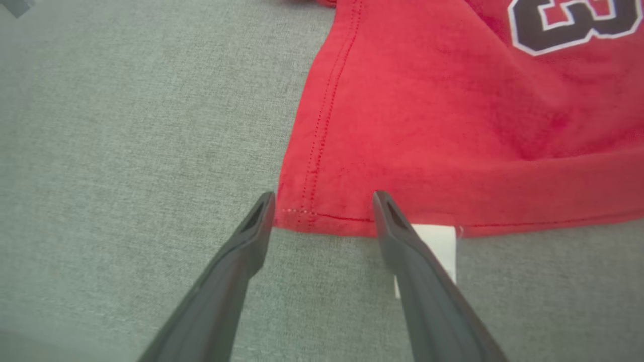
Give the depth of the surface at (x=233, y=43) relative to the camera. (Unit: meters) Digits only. 0.163
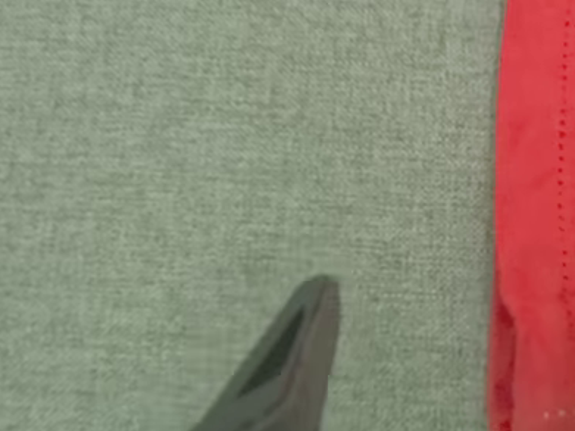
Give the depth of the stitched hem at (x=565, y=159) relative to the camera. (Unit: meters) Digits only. 0.123
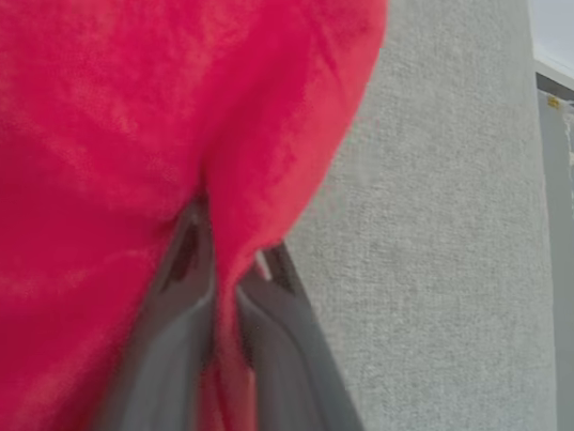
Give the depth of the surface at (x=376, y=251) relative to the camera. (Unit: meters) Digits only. 0.202
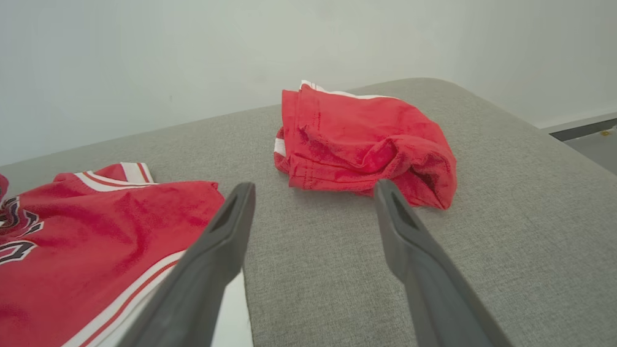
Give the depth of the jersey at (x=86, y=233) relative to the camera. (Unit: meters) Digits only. 0.238
